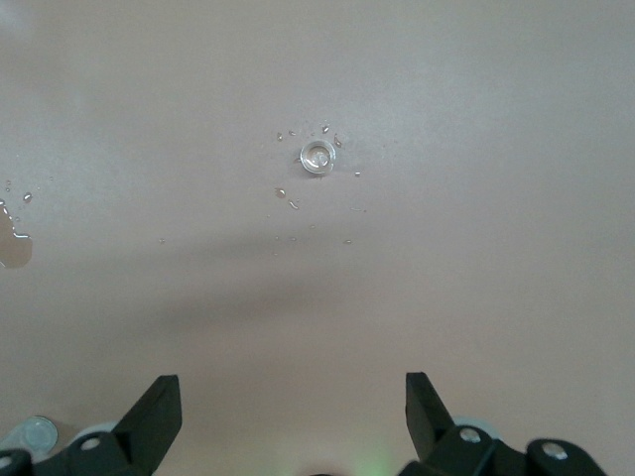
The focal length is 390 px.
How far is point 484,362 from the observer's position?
67.2cm

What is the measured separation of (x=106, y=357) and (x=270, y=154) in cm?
46.7

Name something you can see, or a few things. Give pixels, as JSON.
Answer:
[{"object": "small glass cup", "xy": [317, 157]}]

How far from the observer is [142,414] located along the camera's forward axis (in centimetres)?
11.9

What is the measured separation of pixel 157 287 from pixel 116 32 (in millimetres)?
412

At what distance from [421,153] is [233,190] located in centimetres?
30.9

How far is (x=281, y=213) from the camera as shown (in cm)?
63.3

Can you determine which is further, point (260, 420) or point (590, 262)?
point (260, 420)

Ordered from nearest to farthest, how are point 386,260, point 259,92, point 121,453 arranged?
point 121,453, point 259,92, point 386,260

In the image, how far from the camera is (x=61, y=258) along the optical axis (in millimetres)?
654

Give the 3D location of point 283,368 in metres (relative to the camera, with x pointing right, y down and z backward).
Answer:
(-0.065, 0.229, -0.681)

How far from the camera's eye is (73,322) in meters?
0.674

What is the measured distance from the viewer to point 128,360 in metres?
0.684

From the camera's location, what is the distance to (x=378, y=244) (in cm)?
63.9

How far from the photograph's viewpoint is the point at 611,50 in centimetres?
57.8

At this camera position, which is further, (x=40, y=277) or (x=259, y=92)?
(x=40, y=277)

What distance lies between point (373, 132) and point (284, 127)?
0.142 m

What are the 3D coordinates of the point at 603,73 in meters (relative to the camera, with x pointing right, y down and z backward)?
(0.436, -0.255, -0.584)
